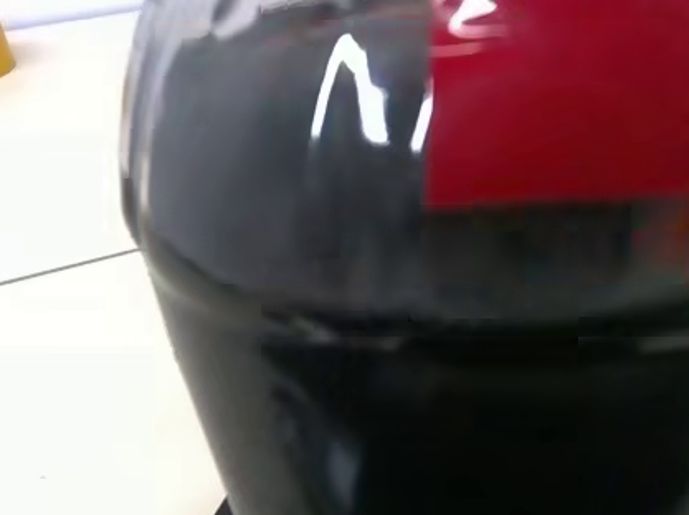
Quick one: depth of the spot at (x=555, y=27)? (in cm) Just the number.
9.5

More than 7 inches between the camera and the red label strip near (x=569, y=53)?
no

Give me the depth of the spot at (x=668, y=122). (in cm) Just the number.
10.2

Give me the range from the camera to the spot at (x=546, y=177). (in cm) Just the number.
11.0

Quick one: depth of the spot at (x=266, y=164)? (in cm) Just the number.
12.9

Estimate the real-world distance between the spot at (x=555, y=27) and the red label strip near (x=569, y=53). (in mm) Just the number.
4

